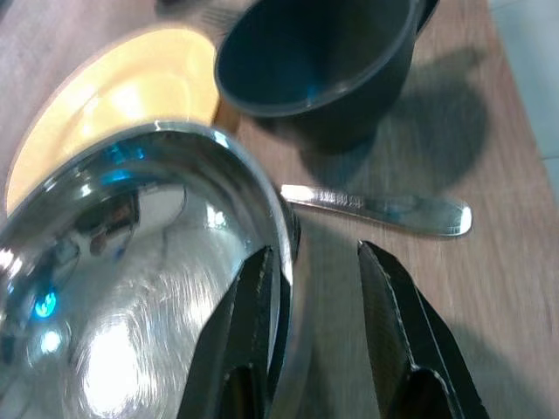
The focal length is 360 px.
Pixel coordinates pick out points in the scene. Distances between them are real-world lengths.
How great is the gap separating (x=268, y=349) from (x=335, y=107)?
0.306 ft

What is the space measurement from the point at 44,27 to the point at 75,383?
497 mm

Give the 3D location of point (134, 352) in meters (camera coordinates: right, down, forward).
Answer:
(-0.062, 0.060, 0.149)

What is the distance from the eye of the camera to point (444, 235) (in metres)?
0.153

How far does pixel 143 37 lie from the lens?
0.303 meters

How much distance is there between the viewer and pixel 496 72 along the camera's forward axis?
0.579 feet

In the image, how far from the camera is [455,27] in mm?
197

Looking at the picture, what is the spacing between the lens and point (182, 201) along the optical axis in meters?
0.163

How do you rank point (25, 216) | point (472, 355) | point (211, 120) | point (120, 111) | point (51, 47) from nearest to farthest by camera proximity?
1. point (472, 355)
2. point (25, 216)
3. point (211, 120)
4. point (120, 111)
5. point (51, 47)

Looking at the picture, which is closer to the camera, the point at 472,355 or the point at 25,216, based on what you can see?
the point at 472,355

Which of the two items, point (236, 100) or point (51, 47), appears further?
point (51, 47)

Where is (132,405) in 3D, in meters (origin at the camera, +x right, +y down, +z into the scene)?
(-0.058, 0.076, 0.138)

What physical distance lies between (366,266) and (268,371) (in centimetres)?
3.8

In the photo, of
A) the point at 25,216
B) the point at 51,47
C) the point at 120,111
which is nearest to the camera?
the point at 25,216

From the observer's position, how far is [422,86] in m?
0.188

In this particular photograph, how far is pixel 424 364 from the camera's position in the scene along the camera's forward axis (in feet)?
0.210

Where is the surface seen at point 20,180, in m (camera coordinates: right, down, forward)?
(-0.213, -0.024, 0.287)

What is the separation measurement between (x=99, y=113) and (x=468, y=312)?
0.302 metres

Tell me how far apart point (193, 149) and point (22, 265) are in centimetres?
10.1

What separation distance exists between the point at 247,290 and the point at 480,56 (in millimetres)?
179

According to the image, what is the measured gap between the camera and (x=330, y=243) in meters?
0.171

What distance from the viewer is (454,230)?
0.495ft
